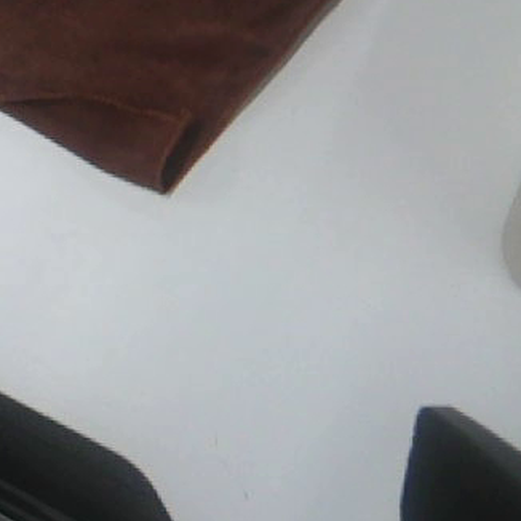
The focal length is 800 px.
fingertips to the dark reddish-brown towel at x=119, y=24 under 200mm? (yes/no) No.
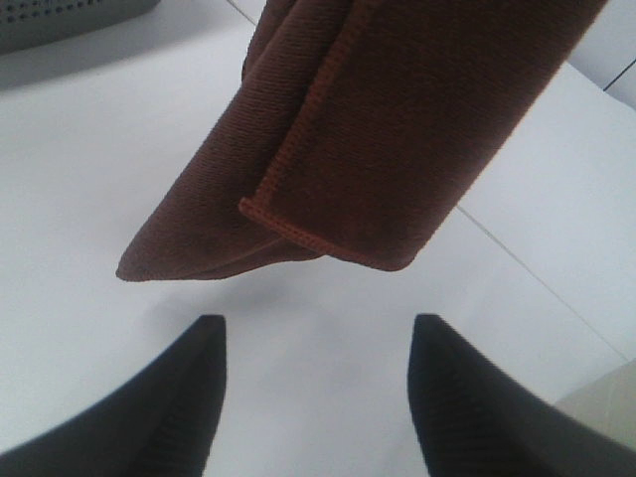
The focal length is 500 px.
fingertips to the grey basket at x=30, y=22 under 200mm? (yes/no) No.
